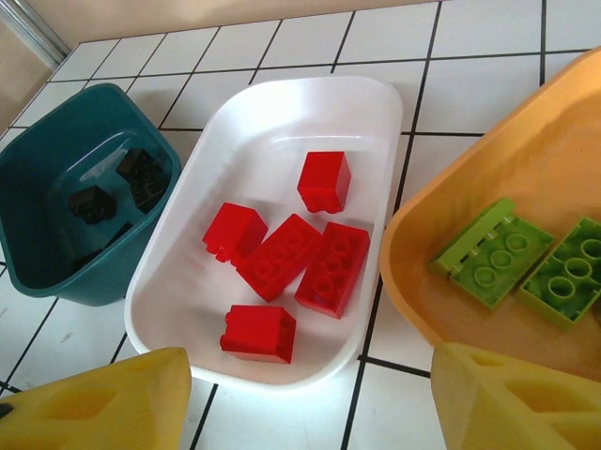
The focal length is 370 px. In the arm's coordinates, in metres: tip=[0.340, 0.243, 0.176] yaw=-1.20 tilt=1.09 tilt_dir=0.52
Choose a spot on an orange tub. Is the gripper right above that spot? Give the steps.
Orange tub: at (539, 158)
Spot straight below the gripper: (385, 431)
Error right in the picture ≈ 0.139 m
Error up in the picture ≈ 0.171 m
Picture right, in the arm's axes = (cos(yaw), sin(yaw)) = (cos(-1.20), sin(-1.20)) = (0.362, -0.932)
Picture up, in the arm's axes = (-sin(yaw), cos(yaw)) = (0.932, 0.362)
Move = error right × picture right + error up × picture up = 0.139 × (0.362, -0.932) + 0.171 × (0.932, 0.362) = (0.210, -0.068) m
Goal = tip + move = (0.340, 0.243) + (0.210, -0.068) = (0.550, 0.175) m
Length of the move = √(0.210² + (-0.068)²) = 0.221 m
Lined up (within 0.02 m)? 0.221 ≥ 0.02, so no
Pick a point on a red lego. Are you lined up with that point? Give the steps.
Red lego: at (324, 291)
Spot straight below the gripper: (385, 431)
Error right in the picture ≈ -0.026 m
Error up in the picture ≈ 0.084 m
Picture right, in the arm's axes = (cos(yaw), sin(yaw)) = (cos(-1.20), sin(-1.20)) = (0.362, -0.932)
Picture up, in the arm's axes = (-sin(yaw), cos(yaw)) = (0.932, 0.362)
Move = error right × picture right + error up × picture up = -0.026 × (0.362, -0.932) + 0.084 × (0.932, 0.362) = (0.069, 0.055) m
Goal = tip + move = (0.340, 0.243) + (0.069, 0.055) = (0.409, 0.298) m
Length of the move = √(0.069² + 0.055²) = 0.088 m
Lined up (within 0.02 m)? 0.088 ≥ 0.02, so no
